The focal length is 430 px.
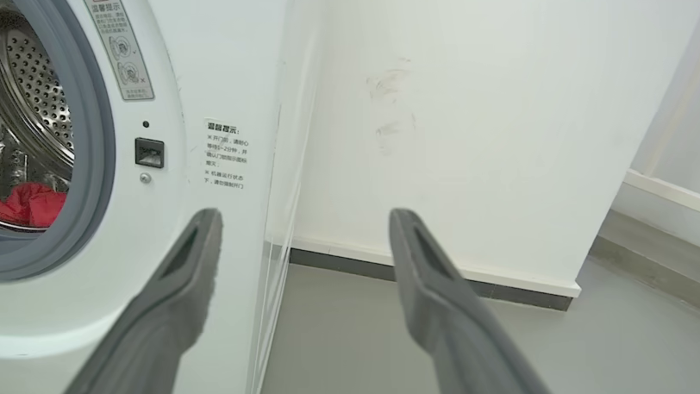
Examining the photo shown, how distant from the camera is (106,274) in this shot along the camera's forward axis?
373 mm

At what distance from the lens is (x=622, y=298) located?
1.211m

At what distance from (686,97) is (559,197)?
29.96 inches

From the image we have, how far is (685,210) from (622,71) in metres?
0.859

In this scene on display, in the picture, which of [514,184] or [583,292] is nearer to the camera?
[514,184]

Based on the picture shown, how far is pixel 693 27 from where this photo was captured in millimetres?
841

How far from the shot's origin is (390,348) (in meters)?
0.869

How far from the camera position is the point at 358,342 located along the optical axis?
2.851ft

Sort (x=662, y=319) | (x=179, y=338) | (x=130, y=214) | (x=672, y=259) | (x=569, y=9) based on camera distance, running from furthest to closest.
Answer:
(x=672, y=259)
(x=662, y=319)
(x=569, y=9)
(x=130, y=214)
(x=179, y=338)

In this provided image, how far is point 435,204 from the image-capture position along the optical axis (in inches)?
39.07

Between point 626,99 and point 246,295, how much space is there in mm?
878

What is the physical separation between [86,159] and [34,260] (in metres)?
0.132

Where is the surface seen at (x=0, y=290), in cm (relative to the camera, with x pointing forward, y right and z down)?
(38.5, -35.0, 9.5)

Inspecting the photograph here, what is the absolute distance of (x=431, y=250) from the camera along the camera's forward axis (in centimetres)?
10.1

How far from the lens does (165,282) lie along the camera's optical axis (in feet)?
0.272

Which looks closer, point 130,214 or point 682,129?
point 130,214

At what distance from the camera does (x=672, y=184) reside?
145.8 cm

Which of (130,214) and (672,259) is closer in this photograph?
(130,214)

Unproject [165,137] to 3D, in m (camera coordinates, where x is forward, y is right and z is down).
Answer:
(0.314, -0.142, -0.046)

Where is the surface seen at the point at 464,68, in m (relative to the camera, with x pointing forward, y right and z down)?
(0.875, 0.223, -0.255)

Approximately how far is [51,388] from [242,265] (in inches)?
11.04

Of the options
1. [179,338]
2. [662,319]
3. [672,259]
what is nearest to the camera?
[179,338]

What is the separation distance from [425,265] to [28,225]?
0.537 m
